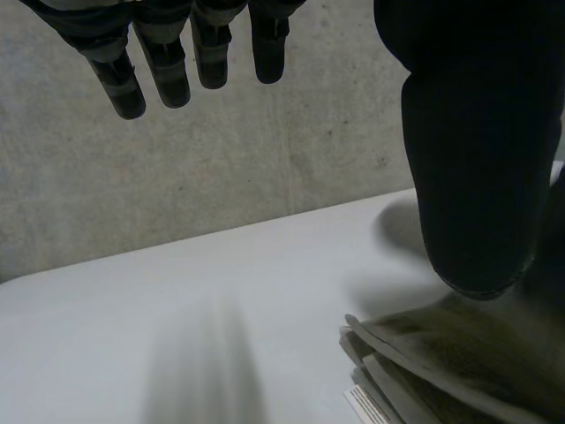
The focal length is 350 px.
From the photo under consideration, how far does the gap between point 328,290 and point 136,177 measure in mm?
414

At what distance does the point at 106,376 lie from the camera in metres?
0.331

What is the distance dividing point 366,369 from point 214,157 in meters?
0.480

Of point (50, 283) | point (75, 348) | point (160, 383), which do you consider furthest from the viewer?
point (50, 283)

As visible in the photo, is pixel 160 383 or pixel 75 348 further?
pixel 75 348

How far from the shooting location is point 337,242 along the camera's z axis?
21.98 inches

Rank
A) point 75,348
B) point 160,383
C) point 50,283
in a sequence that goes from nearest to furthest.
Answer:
point 160,383 < point 75,348 < point 50,283

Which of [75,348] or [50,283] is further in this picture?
[50,283]

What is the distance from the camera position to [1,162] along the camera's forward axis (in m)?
0.569

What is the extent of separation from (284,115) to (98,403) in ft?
1.761

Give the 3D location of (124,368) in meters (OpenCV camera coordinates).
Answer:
(-0.156, 0.151, 0.338)

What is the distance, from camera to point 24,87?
55.0cm

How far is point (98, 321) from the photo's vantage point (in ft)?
1.419

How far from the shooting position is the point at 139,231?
65.6 cm

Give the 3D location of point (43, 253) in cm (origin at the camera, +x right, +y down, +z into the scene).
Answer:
(-43.4, 6.9, 62.3)

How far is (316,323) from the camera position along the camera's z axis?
363mm

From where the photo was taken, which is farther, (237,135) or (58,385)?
(237,135)

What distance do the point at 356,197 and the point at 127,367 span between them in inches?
21.65

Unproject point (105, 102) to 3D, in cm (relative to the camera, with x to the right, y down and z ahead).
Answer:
(-30.2, -19.0, 58.4)

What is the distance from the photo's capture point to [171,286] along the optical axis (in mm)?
492

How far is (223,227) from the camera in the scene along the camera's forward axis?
0.694 m

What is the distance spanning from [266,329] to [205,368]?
0.073 m

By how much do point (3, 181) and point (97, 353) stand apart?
40.0 centimetres
